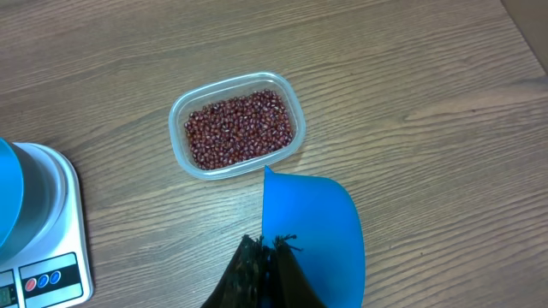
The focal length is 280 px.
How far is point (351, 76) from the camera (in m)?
0.438
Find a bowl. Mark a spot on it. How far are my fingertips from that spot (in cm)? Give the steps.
Where the fingertips would meet: at (271, 254), depth ~ 9.5 cm
Bowl: at (238, 85), depth ~ 35.9 cm
Ahead = object depth - fingertip depth = 35.9 - 9.5 = 26.4 cm
Right of the fingertips ~ -4.3 cm
Down from the fingertips ~ -12.1 cm
Total distance = sqrt(ahead**2 + right**2 + down**2) = sqrt(26.4**2 + (-4.3)**2 + (-12.1)**2) = 29.4 cm
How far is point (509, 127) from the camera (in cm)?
42.2
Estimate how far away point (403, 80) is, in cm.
43.9
